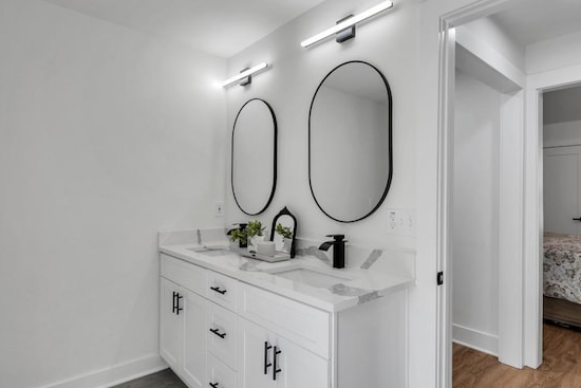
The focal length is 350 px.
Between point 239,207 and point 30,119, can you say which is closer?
point 30,119

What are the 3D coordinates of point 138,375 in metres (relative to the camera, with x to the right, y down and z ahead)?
(-1.03, 1.23, 2.36)

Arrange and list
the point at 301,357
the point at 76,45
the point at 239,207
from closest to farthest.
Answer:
the point at 301,357, the point at 76,45, the point at 239,207

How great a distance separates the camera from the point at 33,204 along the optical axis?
2.02m

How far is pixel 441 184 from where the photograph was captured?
153 centimetres

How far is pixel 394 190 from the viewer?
1.71 metres

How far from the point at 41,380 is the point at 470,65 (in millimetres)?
3130

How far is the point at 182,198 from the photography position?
2.62m

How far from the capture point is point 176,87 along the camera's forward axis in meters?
2.60

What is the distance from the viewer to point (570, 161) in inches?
203

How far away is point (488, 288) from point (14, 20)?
3619mm

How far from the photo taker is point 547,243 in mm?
3689

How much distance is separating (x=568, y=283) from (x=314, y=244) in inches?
109

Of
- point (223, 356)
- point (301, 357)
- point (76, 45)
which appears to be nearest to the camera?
point (301, 357)

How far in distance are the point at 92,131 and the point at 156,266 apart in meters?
1.00

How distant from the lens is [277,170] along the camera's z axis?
2.39 metres

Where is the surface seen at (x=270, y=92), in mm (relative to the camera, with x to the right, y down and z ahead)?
(-136, -697, 2447)

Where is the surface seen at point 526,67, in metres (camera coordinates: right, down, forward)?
(1.70, -0.91, 2.60)

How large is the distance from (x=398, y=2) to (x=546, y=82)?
1.51 meters

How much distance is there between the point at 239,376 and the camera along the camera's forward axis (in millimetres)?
1641

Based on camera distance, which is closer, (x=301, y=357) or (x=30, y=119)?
(x=301, y=357)

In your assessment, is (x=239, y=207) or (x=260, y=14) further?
(x=239, y=207)

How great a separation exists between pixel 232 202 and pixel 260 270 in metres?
1.12
